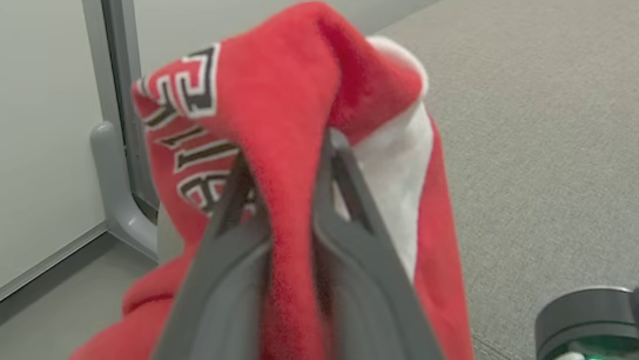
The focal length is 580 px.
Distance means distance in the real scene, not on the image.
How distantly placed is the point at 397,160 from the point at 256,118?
39mm

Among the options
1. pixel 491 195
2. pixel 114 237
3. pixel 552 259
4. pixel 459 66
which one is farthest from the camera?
pixel 114 237

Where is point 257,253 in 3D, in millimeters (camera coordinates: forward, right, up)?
(75, -8, -9)

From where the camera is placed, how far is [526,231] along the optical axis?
0.452 m

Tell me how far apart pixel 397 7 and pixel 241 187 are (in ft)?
4.280

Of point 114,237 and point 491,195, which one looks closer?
point 491,195

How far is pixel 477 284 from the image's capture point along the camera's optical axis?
42.6 cm

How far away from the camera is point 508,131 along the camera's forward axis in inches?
21.71

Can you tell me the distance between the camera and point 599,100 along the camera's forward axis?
601 millimetres

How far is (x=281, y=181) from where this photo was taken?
79 millimetres

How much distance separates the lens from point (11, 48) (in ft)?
2.062

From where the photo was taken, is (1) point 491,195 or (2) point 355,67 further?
(1) point 491,195

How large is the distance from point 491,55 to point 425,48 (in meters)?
0.082

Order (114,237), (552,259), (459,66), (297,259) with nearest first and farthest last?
(297,259), (552,259), (459,66), (114,237)

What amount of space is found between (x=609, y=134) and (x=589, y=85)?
0.336 feet

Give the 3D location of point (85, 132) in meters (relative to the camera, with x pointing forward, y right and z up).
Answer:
(0.765, -0.317, 0.064)

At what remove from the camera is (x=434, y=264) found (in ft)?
0.418

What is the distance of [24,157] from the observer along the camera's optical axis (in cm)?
70.2

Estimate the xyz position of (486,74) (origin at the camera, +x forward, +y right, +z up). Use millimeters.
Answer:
(643, 190, 120)

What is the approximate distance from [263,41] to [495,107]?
1.745 feet

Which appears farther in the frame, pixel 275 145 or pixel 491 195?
pixel 491 195

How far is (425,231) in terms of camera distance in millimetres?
127
